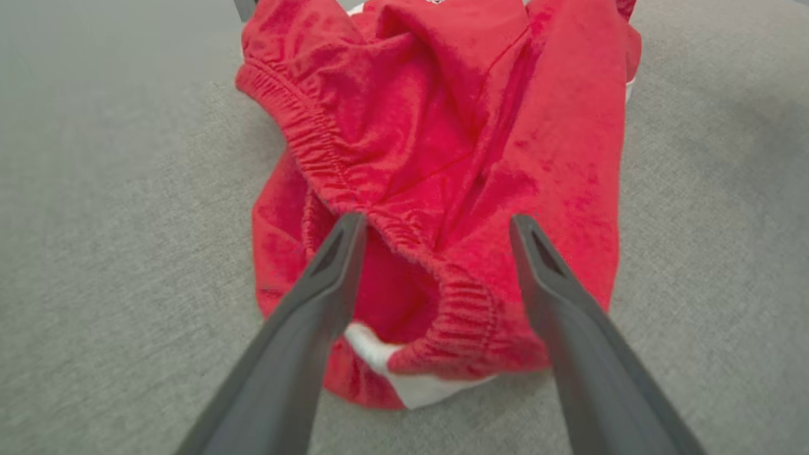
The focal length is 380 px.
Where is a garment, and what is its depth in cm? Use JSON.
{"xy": [440, 97], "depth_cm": 19.5}
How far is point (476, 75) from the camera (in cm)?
17.8
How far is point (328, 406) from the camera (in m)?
0.126
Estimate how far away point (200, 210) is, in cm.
17.5
